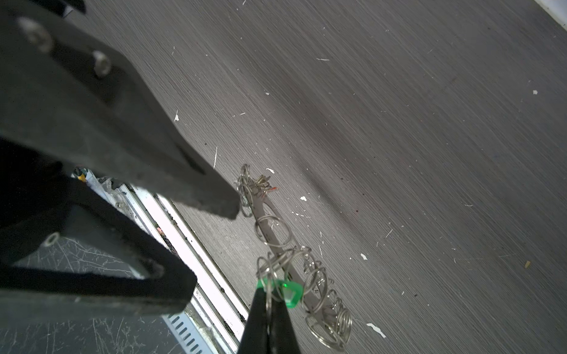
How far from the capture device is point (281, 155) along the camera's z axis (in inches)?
14.73

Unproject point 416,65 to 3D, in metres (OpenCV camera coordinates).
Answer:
(0.234, -0.185, 0.386)

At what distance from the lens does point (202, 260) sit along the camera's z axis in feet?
1.183

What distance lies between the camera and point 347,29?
15.44 inches

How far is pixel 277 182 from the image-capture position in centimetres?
37.0

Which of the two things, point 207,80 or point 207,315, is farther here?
point 207,80

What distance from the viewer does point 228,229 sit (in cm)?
36.5

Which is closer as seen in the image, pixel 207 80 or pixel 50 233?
pixel 50 233

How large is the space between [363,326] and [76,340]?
0.517 meters

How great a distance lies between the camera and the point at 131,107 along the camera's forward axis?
0.248 feet

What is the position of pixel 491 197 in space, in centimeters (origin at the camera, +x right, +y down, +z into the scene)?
(34.4, 3.2, 36.7)

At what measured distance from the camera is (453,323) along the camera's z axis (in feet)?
1.150

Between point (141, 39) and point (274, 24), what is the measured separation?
26.4 centimetres

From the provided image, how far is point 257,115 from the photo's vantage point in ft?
1.248

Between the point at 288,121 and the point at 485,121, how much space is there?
13.20 inches

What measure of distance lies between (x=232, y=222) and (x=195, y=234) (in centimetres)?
7.1

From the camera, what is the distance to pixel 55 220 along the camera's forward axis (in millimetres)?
75

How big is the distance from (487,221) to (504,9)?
1.134ft

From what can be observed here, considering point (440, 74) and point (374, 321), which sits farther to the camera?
point (440, 74)

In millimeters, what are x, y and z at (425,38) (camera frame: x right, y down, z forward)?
(250, -231, 390)

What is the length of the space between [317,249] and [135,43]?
0.512 m
